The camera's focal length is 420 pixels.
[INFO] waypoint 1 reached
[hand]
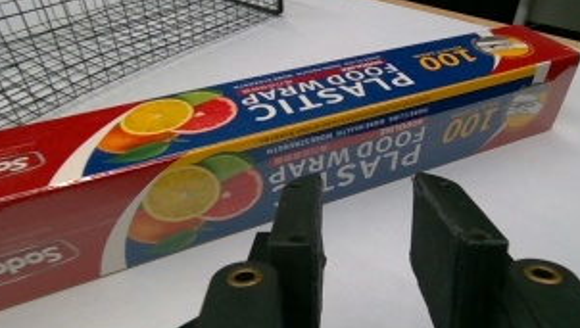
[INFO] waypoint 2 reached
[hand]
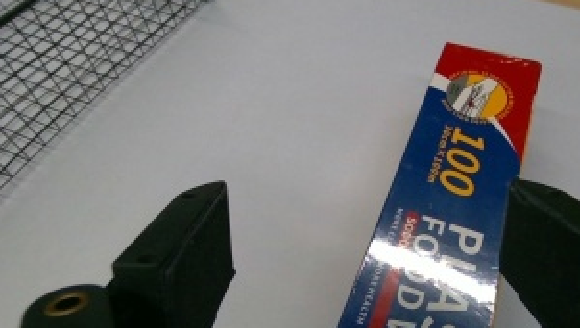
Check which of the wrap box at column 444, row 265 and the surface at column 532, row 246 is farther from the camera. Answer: wrap box at column 444, row 265
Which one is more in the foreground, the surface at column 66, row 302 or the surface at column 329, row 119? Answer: surface at column 66, row 302
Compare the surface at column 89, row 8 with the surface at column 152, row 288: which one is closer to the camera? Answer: surface at column 152, row 288
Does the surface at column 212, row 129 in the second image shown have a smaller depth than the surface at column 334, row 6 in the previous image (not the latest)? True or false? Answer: true
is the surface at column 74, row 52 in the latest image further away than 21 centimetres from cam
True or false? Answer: true
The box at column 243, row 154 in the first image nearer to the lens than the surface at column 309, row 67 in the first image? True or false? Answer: true
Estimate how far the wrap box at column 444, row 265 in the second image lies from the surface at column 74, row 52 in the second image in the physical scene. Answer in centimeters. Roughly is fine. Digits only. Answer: 32
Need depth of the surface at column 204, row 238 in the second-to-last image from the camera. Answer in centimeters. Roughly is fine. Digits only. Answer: 20
